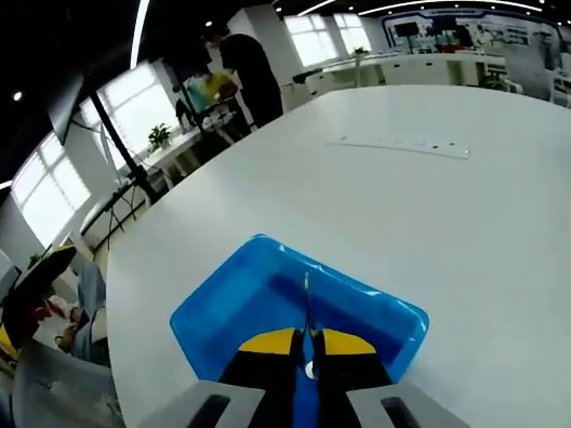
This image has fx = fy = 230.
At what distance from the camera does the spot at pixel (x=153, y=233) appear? 47.8cm.
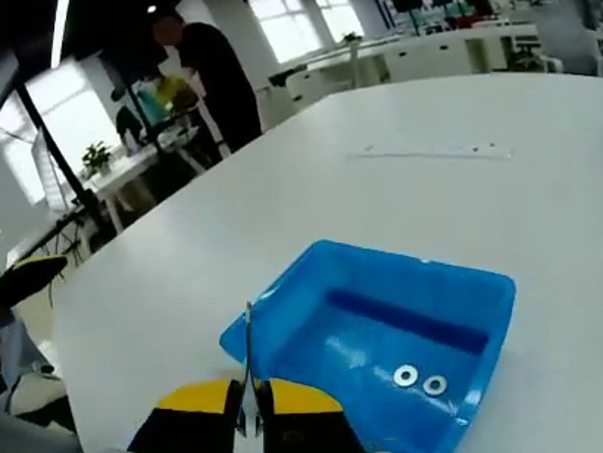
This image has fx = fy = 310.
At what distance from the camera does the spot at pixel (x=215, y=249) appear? 43.4cm.
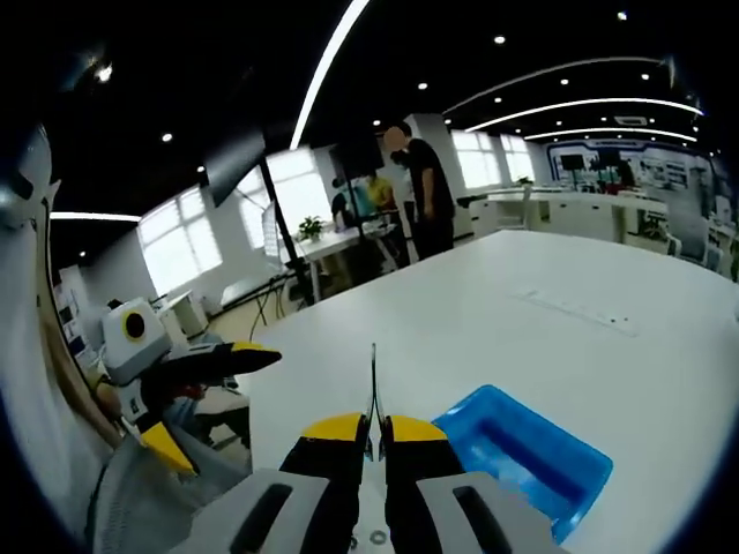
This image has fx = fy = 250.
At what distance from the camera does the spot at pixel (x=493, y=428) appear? 21.3cm.
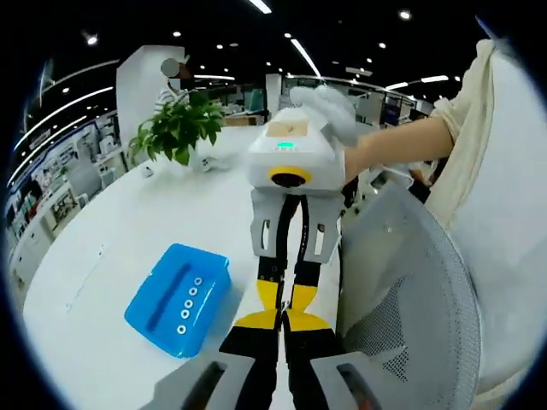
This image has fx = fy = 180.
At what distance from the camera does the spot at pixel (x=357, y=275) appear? 29.2cm.
